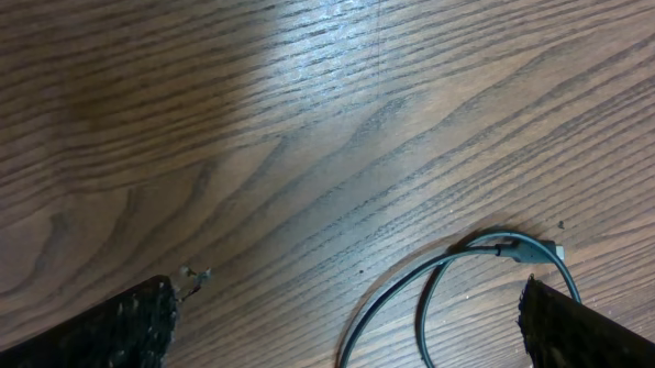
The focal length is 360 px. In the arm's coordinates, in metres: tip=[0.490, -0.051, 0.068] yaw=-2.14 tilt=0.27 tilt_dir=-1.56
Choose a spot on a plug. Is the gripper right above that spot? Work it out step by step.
Plug: pixel (519, 251)
Going straight down, the gripper lands at: (314, 197)
Gap right in the picture ≈ 0.112 m
Gap up in the picture ≈ -0.040 m
Picture right, in the arm's axes = (cos(yaw), sin(yaw)) = (cos(-2.14), sin(-2.14)) = (-0.539, -0.842)
Picture up, in the arm's axes = (-sin(yaw), cos(yaw)) = (0.842, -0.539)
Move = gap right × picture right + gap up × picture up = 0.112 × (-0.539, -0.842) + (-0.040) × (0.842, -0.539) = (-0.094, -0.073) m
New position = tip + move = (0.490, -0.051) + (-0.094, -0.073) = (0.396, -0.124) m
Length of the move = √((-0.094)² + (-0.073)²) = 0.119 m
Lined up (within 0.02 m)? 0.119 ≥ 0.02, so no
